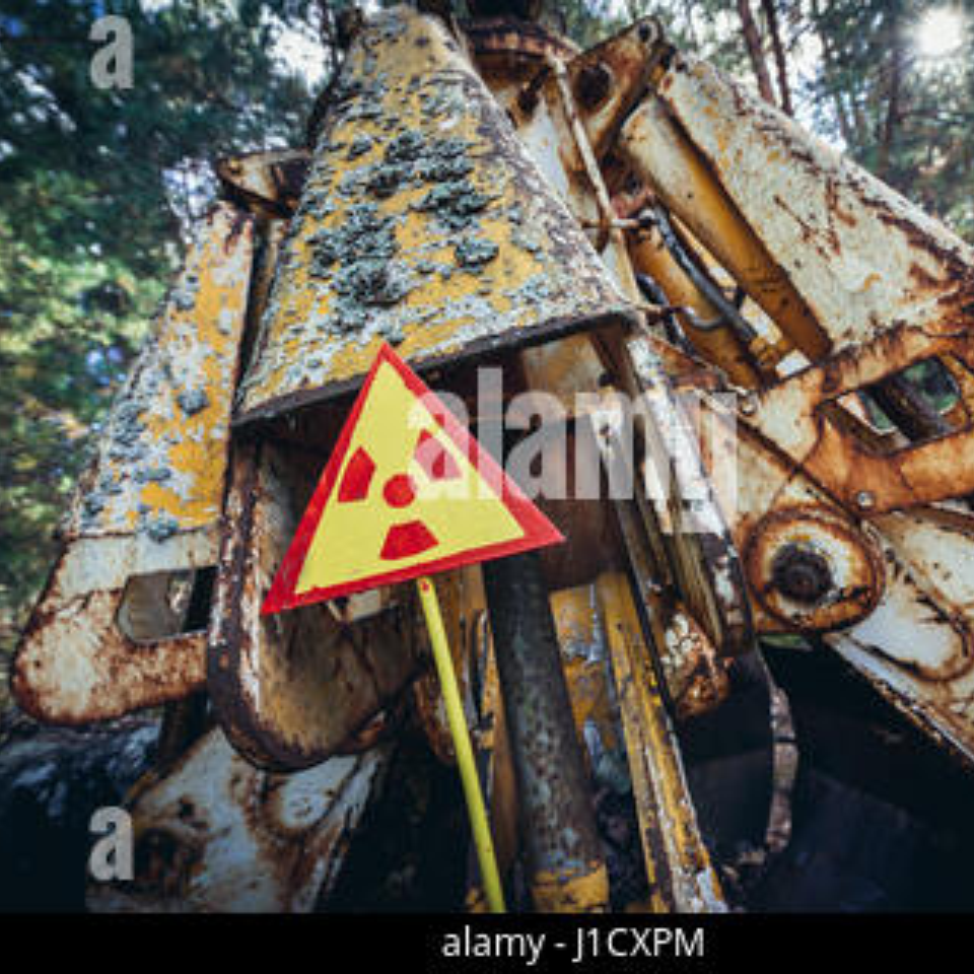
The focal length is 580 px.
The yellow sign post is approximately 26 centimetres in width.
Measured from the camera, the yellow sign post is 58 centimetres away.
